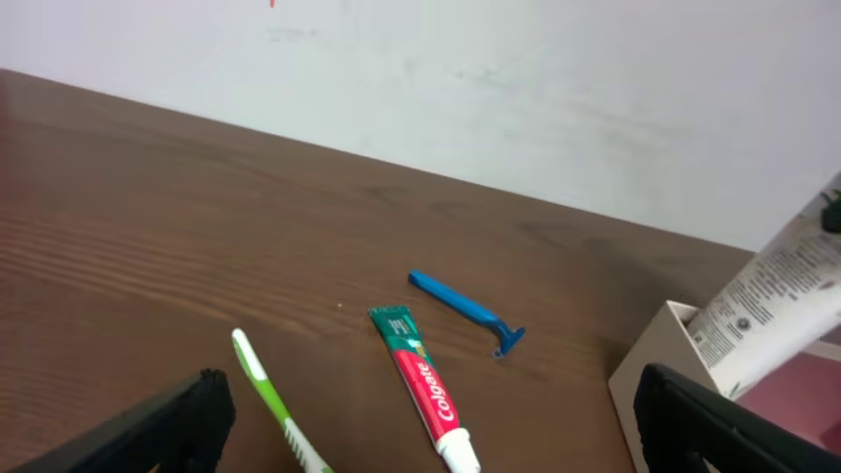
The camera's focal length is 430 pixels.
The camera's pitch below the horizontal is 31°.
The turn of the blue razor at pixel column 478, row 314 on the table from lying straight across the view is 31°.
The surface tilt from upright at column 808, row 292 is 1°.
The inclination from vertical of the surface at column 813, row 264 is 5°.
